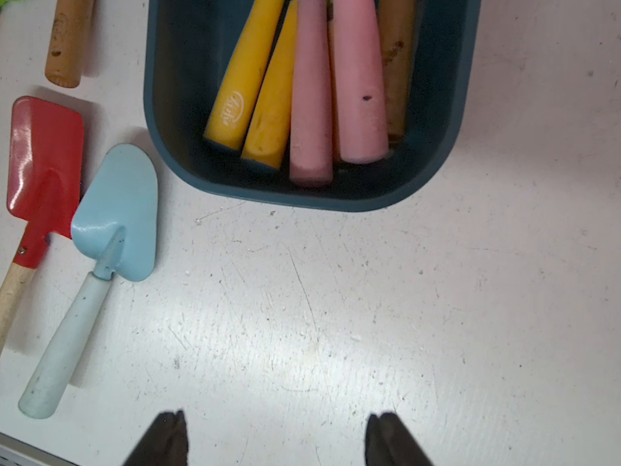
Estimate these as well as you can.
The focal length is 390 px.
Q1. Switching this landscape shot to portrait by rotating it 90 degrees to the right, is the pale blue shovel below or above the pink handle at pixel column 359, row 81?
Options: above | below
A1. above

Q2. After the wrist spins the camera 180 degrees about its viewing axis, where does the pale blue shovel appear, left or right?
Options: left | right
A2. right

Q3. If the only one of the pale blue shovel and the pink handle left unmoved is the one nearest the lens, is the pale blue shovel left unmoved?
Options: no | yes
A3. no

